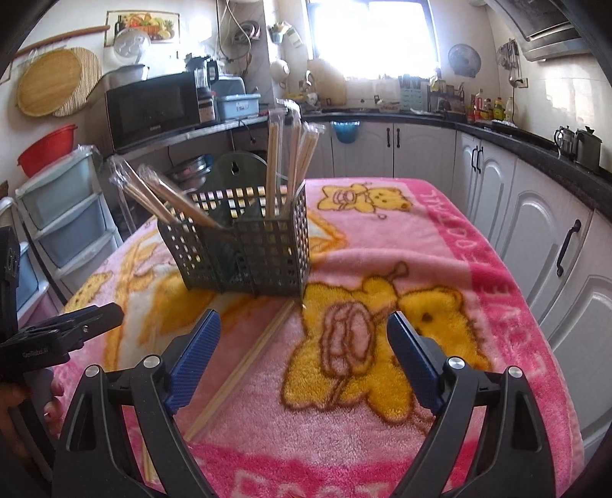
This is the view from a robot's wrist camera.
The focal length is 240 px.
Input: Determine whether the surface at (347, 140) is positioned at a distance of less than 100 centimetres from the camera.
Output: nope
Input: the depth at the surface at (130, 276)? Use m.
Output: Approximately 0.348 metres.
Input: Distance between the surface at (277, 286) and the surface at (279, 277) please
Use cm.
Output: That's roughly 1.5 centimetres.
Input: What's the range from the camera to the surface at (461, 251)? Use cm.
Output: Depth: 31.1 centimetres.
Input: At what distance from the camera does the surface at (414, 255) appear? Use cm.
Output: About 29.4 centimetres.
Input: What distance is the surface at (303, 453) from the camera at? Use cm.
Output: It's roughly 12.9 centimetres from the lens.
